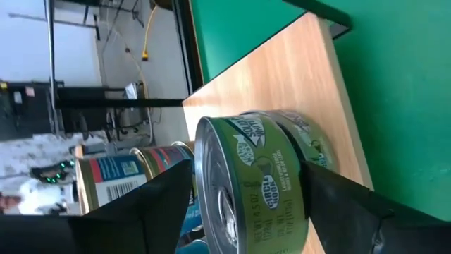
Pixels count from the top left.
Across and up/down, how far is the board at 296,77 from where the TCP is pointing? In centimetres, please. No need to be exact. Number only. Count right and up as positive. [4, 3]
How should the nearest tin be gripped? Firmly, by its curved sides
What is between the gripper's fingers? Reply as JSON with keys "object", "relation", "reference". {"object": "tin", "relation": "between", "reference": "gripper fingers"}
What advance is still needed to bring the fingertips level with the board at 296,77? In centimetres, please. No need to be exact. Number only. 6
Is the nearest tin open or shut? The nearest tin is shut.
